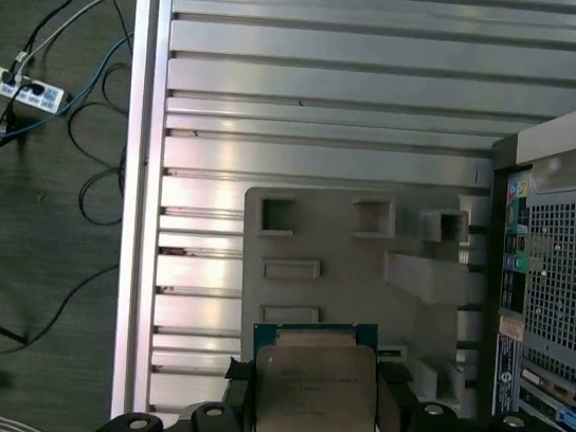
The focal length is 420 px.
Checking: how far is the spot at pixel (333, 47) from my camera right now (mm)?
About 430 mm.
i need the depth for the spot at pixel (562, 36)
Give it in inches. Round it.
It's 17 in away.
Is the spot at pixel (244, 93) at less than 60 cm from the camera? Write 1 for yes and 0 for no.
1
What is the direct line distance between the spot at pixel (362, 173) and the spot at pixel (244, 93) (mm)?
My estimate is 145 mm.
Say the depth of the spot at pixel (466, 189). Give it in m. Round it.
Looks like 0.43 m.
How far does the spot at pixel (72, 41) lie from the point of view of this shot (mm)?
Somewhere near 1241 mm.
